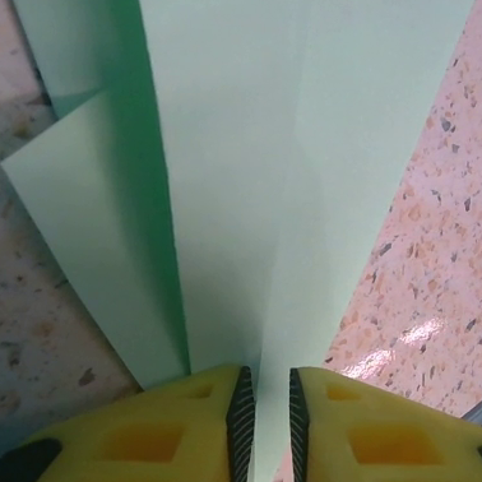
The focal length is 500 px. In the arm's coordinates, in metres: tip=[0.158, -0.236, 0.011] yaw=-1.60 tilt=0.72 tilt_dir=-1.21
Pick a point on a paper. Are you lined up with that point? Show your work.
Paper: at (263, 94)
Going straight down, the gripper lands at: (261, 384)
Error right in the image: about -0.001 m
Error up in the image: about 0.053 m
Image right, in the arm's axes = (cos(yaw), sin(yaw)) = (cos(-1.60), sin(-1.60)) = (-0.029, -1.000)
Image up, in the arm's axes = (-sin(yaw), cos(yaw)) = (1.000, -0.029)
Move = error right * image right + error up * image up = -0.001 * (-0.029, -1.000) + 0.053 * (1.000, -0.029) = (0.053, -0.001) m
Target = tip + move = (0.158, -0.236) + (0.053, -0.001) = (0.211, -0.237) m
Distance to move = sqrt(0.053^2 + (-0.001)^2) = 0.053 m
Lined up (within 0.02 m)? 0.053 >= 0.02, so no
